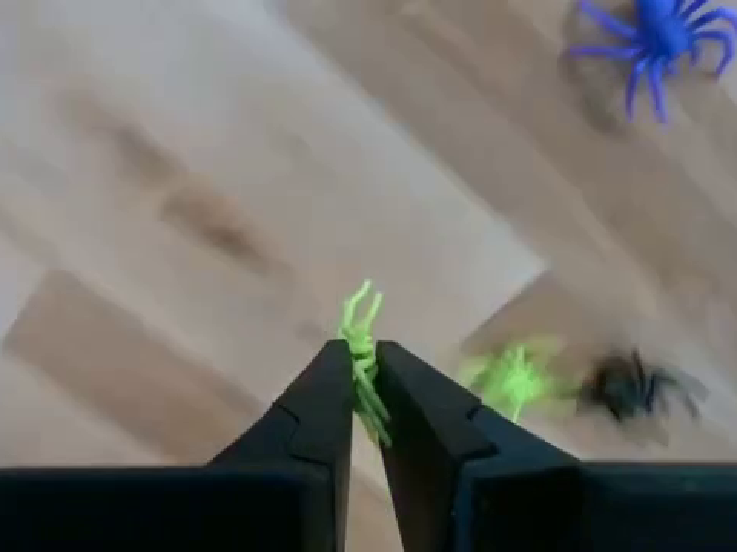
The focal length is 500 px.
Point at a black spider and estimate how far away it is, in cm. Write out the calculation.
Location: (627, 385)
Opposite edges: (580, 388), (678, 382)
Size in pixels = sqrt((678 - 580)^2 + (388 - 382)^2) = 98 px
Real size: about 2.7 cm
Distance = focal length * real size / size in pixels = 500 * 2.7 / 98 = 13.8 cm
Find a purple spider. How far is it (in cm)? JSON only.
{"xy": [665, 37], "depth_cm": 10.5}
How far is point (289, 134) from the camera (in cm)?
12.3
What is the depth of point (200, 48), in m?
0.117
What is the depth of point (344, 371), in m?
0.087
